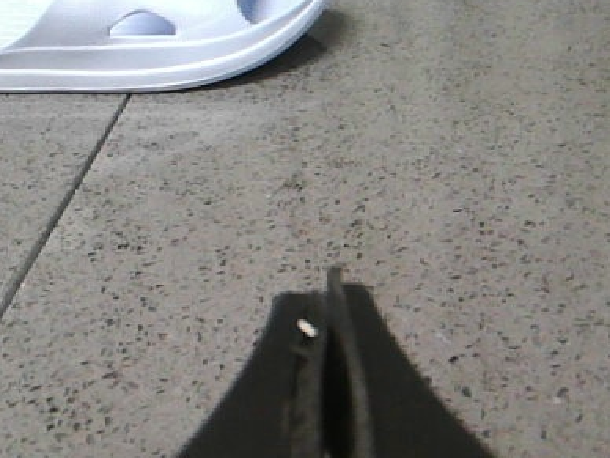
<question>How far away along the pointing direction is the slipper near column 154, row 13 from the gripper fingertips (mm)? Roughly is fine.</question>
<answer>265</answer>
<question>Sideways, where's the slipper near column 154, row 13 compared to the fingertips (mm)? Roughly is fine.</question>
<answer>left by 78</answer>
